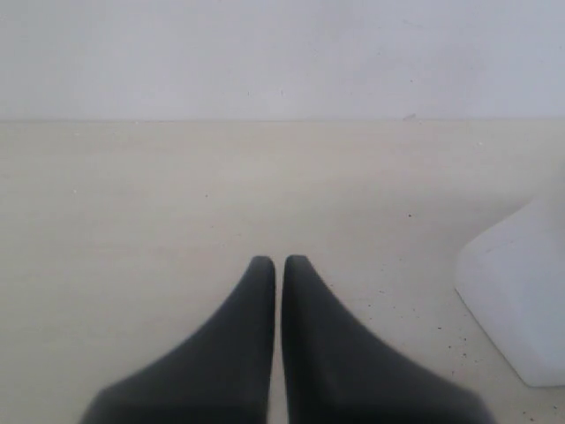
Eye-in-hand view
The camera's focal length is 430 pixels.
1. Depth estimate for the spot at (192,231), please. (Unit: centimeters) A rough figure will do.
approximately 47 cm
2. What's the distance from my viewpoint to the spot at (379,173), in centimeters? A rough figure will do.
approximately 60 cm
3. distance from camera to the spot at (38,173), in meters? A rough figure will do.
approximately 0.56 m
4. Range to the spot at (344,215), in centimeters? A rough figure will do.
approximately 51 cm
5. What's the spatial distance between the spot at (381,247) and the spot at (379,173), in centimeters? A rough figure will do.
approximately 17 cm
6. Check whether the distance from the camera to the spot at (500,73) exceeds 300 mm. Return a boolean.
true
